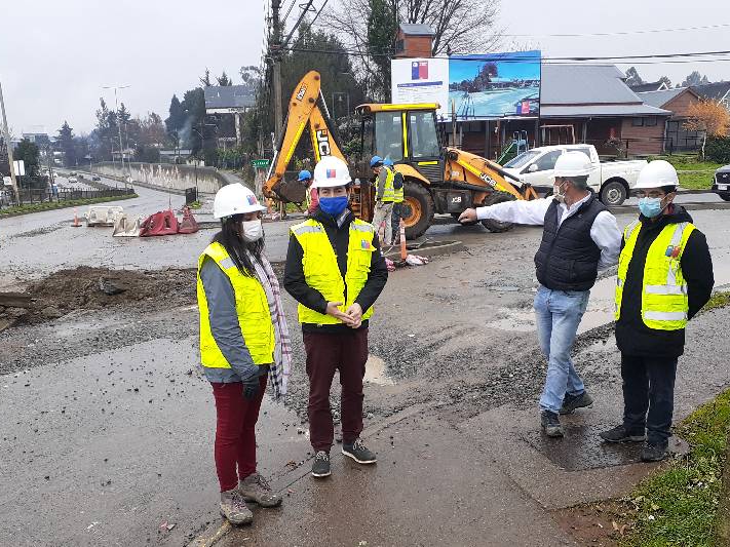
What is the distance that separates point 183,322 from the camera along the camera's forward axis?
8.64m

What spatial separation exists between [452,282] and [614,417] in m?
5.33

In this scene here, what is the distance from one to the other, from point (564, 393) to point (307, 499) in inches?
79.5

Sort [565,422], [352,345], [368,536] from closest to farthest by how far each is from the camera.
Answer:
[368,536] < [352,345] < [565,422]

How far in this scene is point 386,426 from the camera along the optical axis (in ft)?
16.3

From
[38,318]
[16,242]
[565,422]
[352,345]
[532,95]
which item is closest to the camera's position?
[352,345]

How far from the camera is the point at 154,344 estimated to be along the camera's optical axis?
772cm

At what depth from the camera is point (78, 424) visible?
17.9 feet

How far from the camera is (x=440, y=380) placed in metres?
6.00

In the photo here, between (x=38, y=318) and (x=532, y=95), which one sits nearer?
(x=38, y=318)

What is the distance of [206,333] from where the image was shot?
143 inches

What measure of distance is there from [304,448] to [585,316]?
4.61 metres

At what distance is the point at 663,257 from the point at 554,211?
0.83 meters

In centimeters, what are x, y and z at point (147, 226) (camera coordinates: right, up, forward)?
(-663, 144, 1877)

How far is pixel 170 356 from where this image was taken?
284 inches

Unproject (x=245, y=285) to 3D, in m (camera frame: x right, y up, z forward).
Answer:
(-0.70, -0.07, 3.65)

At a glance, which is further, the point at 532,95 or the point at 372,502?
the point at 532,95

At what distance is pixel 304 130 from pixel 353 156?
231 centimetres

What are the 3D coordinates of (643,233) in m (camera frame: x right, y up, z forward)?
(1.83, 0.26, 4.13)

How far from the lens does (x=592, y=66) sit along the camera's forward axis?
148ft

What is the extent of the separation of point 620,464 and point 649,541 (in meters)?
0.93

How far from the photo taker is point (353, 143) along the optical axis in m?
20.3
